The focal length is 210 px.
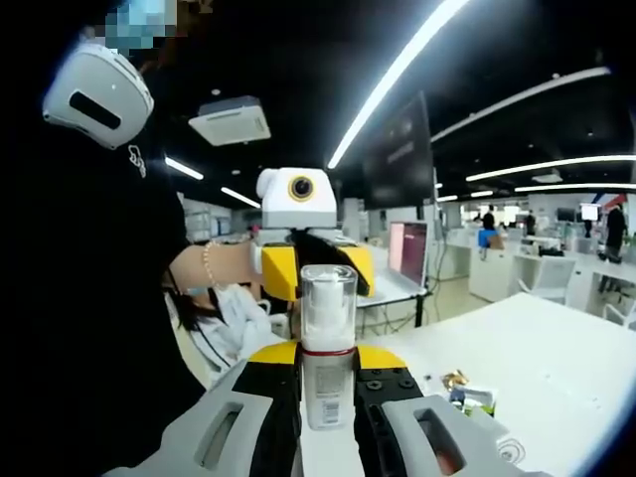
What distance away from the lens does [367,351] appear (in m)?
0.098

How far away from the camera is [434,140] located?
3203 mm

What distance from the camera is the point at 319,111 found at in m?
2.569

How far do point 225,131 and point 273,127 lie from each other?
882 millimetres

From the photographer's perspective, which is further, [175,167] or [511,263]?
[175,167]

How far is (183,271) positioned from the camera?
0.288 meters

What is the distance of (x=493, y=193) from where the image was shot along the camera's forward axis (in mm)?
4268

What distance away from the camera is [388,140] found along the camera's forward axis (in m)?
0.745

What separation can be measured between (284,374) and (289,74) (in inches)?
102.25

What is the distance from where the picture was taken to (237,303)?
0.871 metres

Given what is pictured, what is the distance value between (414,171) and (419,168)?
0.093 ft

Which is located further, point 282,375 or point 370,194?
point 370,194

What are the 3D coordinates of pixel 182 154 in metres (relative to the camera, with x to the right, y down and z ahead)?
(-2.948, -1.851, 3.114)

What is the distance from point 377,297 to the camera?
0.699 m

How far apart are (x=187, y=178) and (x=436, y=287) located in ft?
20.033

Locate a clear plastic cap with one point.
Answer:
(325, 342)

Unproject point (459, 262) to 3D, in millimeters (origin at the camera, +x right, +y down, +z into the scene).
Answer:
(2340, 281, 3290)

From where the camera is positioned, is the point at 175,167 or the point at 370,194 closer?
the point at 370,194
